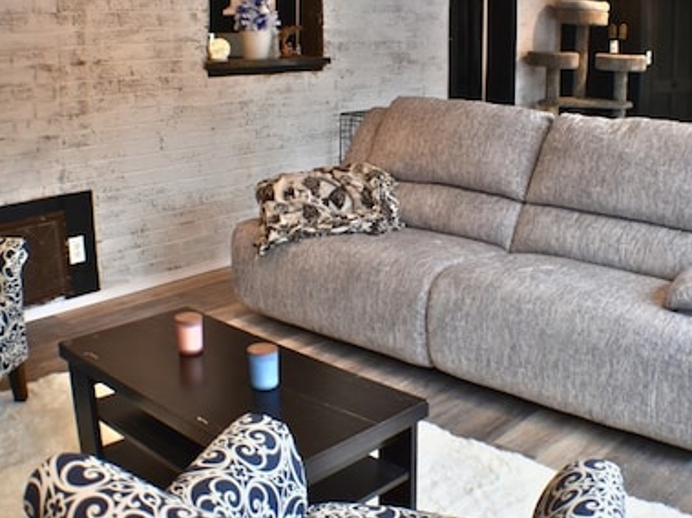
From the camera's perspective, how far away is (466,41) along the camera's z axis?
7.21m

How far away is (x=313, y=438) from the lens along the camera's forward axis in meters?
2.27

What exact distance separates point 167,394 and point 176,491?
1.25 meters

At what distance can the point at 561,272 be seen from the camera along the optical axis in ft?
11.2

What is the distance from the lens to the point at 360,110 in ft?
19.0

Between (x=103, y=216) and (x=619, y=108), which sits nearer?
(x=103, y=216)

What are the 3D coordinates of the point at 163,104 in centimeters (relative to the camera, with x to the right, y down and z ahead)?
(-95, -81, 470)

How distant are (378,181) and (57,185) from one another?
1.55 metres

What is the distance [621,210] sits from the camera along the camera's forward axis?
355 cm

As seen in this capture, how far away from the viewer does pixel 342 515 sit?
1.83 meters

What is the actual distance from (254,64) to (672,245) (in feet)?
8.53

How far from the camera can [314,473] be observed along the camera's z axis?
2.19 meters

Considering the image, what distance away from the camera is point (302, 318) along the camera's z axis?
4.00 metres

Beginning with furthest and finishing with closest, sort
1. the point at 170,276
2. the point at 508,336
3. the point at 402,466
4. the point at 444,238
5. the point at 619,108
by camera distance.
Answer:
the point at 619,108 → the point at 170,276 → the point at 444,238 → the point at 508,336 → the point at 402,466

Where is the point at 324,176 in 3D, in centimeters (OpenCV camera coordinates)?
(-10, -38, 410)

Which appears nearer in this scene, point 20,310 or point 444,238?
point 20,310

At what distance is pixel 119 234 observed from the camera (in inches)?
185

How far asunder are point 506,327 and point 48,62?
248cm

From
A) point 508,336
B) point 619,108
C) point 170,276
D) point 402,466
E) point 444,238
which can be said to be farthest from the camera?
point 619,108

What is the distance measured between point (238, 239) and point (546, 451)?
1805 mm

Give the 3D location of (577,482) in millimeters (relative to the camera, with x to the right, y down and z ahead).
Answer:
(399, 383, 1552)

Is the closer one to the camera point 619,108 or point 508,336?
point 508,336

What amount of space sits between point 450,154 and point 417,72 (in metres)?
2.28
